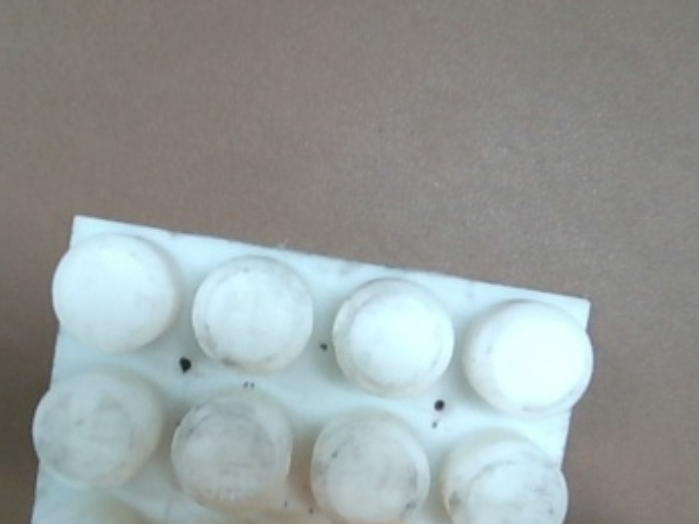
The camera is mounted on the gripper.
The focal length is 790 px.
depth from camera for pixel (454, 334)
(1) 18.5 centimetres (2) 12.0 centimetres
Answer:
(1) 18.5 centimetres
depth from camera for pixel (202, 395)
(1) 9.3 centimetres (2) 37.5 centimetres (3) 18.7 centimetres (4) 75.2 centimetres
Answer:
(3) 18.7 centimetres
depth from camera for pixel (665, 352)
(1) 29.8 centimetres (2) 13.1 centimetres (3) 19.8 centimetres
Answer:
(3) 19.8 centimetres
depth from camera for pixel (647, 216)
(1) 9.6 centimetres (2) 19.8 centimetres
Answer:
(2) 19.8 centimetres
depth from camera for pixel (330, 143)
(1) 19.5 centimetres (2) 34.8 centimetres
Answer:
(1) 19.5 centimetres
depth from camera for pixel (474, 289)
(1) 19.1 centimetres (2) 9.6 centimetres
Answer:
(1) 19.1 centimetres
